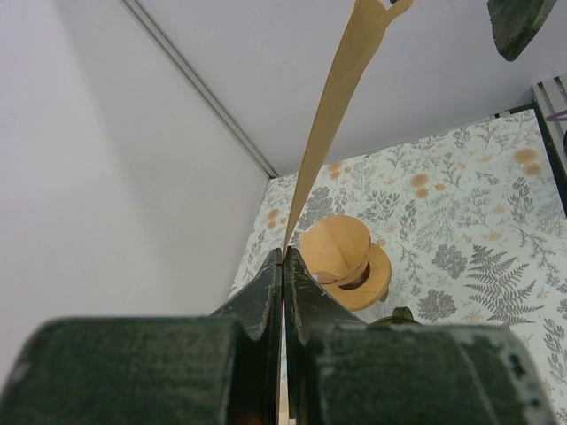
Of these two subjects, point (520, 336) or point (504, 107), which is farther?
point (504, 107)

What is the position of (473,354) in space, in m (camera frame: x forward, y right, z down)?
(0.032, 0.017, 0.013)

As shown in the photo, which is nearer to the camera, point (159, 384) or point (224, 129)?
point (159, 384)

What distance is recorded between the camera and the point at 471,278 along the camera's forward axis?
0.583 m

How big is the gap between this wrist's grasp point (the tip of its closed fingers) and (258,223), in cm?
85.9

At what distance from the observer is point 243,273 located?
2.960 feet

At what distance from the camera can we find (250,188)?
3.467ft

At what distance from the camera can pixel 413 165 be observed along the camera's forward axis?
0.818m

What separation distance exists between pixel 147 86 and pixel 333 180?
0.514 metres

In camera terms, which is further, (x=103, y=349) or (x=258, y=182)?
(x=258, y=182)

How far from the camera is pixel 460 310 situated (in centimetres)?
56.1

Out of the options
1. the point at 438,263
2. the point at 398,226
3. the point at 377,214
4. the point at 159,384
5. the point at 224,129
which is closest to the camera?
the point at 159,384

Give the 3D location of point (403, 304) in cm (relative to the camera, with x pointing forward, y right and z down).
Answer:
(61.9, 20.5, 16.2)

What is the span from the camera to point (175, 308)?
75.6 cm

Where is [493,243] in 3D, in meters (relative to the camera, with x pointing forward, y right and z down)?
(0.600, 0.356, 0.052)

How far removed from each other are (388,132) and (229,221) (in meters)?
0.495

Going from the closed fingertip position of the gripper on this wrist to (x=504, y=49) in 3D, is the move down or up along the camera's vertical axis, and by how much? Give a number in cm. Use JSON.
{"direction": "up", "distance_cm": 7.6}

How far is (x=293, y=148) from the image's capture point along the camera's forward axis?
105.3 cm

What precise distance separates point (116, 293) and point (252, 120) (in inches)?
23.27

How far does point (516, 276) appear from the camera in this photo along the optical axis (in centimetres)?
54.6

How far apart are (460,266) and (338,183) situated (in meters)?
0.396

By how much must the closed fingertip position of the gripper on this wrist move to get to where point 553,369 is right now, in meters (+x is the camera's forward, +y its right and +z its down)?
(0.304, 0.351, 0.187)

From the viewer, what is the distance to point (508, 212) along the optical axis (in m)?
0.619

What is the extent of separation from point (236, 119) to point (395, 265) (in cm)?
62.0

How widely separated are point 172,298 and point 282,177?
19.87 inches

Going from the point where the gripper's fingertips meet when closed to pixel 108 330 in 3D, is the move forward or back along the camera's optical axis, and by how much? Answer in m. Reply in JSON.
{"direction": "back", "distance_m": 0.116}

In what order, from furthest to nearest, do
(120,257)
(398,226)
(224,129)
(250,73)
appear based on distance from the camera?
(224,129) > (250,73) > (398,226) > (120,257)
